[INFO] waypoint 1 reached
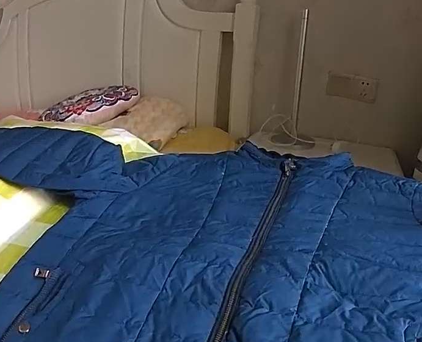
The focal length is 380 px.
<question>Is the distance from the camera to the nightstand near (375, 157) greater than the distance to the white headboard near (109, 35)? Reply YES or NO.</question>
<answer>NO</answer>
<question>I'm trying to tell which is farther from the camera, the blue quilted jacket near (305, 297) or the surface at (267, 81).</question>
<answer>the surface at (267, 81)</answer>
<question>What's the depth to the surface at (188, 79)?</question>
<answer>1.38m</answer>
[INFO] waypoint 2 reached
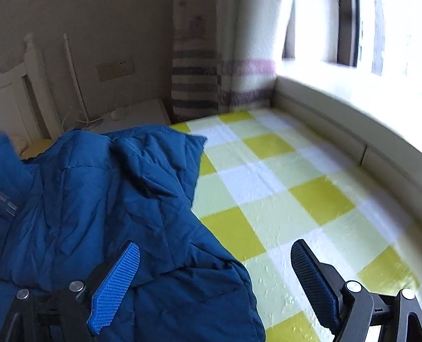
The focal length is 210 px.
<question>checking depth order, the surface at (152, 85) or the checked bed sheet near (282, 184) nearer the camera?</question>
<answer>the checked bed sheet near (282, 184)</answer>
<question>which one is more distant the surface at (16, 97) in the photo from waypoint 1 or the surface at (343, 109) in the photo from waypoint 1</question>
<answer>the surface at (16, 97) in the photo from waypoint 1</answer>
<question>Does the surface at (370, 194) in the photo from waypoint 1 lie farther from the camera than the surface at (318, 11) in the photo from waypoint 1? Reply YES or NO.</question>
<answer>NO</answer>
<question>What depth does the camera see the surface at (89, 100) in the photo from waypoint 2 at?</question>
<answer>0.87m</answer>
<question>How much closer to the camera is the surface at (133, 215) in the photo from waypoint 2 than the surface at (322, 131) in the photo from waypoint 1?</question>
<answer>1.15m</answer>
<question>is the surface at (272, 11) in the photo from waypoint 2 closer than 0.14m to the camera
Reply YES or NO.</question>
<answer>NO</answer>
